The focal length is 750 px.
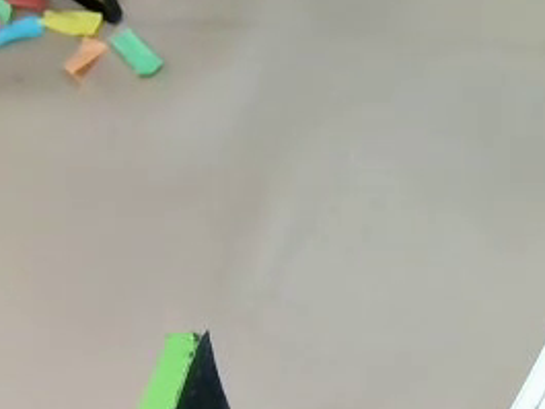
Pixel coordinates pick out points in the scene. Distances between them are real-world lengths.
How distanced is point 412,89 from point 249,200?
14.5cm

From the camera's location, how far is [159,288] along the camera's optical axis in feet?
1.68

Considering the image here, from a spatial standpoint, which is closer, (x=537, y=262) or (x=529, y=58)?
(x=537, y=262)

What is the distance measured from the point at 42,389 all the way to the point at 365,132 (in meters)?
0.29

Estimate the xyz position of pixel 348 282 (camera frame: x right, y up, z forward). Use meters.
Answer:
(0.051, -0.053, 0.504)

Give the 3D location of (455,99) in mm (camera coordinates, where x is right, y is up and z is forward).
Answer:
(135, 77, 535)

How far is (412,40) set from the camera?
549 mm

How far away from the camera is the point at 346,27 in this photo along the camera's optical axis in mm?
555

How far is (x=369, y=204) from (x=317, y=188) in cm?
3.8

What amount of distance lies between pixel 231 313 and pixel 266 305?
0.96 inches

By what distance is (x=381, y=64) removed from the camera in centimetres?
54.6

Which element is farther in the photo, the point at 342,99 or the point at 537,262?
the point at 342,99

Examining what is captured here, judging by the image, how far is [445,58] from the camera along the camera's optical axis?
0.54 metres

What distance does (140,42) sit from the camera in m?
0.56

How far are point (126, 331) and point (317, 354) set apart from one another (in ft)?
0.43

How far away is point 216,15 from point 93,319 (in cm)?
24.7

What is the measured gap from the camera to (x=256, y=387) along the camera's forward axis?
0.49 metres

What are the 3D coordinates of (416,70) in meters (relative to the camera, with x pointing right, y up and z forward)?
(0.107, 0.099, 0.543)

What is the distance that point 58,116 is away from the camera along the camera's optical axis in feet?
1.80

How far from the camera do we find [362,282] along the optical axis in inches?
19.82
